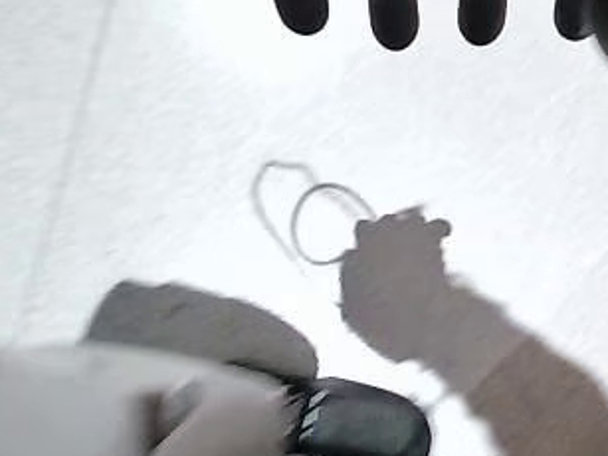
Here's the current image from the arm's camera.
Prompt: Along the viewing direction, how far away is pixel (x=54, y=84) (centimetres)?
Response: 58.1

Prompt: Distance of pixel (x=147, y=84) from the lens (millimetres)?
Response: 578

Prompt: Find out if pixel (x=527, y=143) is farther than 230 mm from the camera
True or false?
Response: True

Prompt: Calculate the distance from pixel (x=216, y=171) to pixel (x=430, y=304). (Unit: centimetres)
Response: 22.1

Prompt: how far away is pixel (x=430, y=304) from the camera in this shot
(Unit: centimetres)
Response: 53.6

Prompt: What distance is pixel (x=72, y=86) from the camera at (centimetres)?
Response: 58.0

